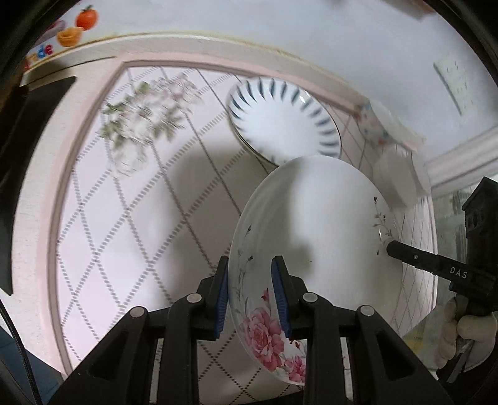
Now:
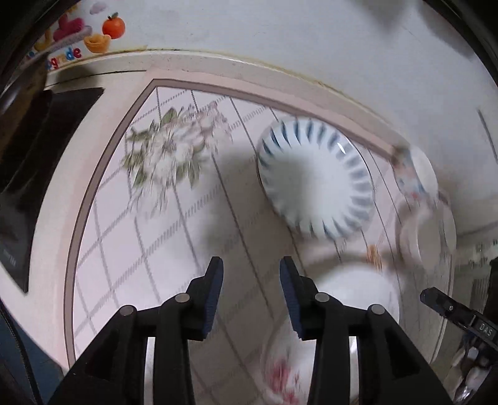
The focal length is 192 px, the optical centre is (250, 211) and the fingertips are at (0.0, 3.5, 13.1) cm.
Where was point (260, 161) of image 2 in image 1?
[231, 114]
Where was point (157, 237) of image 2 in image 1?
[139, 191]
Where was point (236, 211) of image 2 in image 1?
[213, 158]
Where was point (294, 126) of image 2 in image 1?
[258, 84]
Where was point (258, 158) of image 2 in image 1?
[229, 111]
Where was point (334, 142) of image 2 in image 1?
[296, 96]
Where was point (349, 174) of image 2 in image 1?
[314, 122]
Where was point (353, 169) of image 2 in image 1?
[318, 118]
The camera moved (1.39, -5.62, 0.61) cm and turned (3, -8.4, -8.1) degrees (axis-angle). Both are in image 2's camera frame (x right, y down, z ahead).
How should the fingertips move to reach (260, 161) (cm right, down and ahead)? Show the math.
Same point in image 1: (231, 114)
Lens distortion: too large to triangulate
Depth by eye ≈ 23.0 cm
Right of the camera ≈ 1.3 cm
Down from the camera ≈ -6.1 cm
From the fingertips = (right, down, depth) - fingertips = (1.3, -6.1, 23.0) - (0.0, 3.5, 13.1) = (1.3, -9.6, 9.9) cm
Would closing now pinch that exact spot? no
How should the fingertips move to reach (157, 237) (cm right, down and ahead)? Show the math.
Same point in image 1: (139, 191)
Lens distortion: too large to triangulate
Depth by eye ≈ 19.6 cm
Right of the camera ≈ -10.4 cm
Down from the camera ≈ 2.9 cm
From the fingertips = (right, down, depth) - fingertips = (-10.4, 2.9, 19.6) - (0.0, 3.5, 13.1) = (-10.4, -0.6, 6.5) cm
Would closing now pinch that exact spot? no
